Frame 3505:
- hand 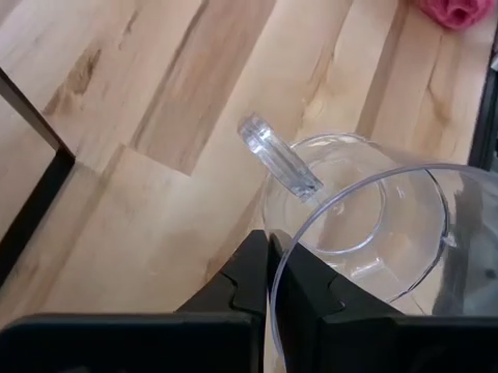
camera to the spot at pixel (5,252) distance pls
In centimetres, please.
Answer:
15.9 cm
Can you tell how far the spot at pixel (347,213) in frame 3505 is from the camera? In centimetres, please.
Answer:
14.6 cm
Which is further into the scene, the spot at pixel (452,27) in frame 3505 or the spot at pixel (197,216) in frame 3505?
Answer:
the spot at pixel (452,27) in frame 3505
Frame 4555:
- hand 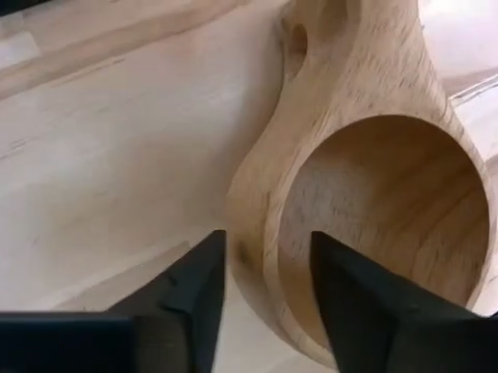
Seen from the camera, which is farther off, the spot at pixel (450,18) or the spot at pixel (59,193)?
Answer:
the spot at pixel (450,18)
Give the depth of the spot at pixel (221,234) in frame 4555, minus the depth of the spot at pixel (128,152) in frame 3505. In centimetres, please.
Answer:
-8.5 cm
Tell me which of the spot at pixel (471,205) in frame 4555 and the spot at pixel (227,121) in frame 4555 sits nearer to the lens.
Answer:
the spot at pixel (471,205) in frame 4555
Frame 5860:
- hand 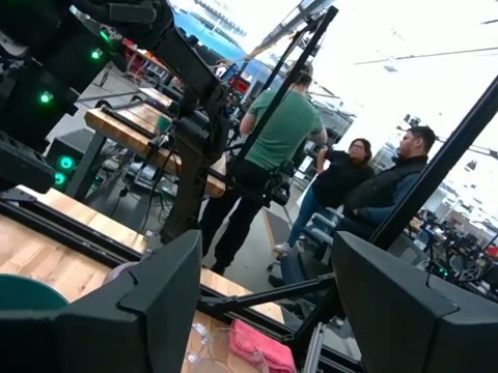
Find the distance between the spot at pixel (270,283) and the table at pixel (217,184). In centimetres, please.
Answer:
155.8 cm
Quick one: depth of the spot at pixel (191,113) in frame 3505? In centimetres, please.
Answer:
20.1 cm
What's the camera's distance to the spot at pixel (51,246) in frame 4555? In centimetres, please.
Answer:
13.6 cm
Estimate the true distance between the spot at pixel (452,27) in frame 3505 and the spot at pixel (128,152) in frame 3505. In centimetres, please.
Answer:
27.0 cm
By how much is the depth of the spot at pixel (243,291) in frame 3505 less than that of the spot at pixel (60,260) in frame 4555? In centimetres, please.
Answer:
7.3 cm
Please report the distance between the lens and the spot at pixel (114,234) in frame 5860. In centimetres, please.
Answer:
79.0 cm
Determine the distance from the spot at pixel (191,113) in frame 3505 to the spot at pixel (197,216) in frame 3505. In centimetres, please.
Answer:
6.2 cm
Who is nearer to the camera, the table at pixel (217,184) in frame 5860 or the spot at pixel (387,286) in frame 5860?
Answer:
the spot at pixel (387,286) in frame 5860
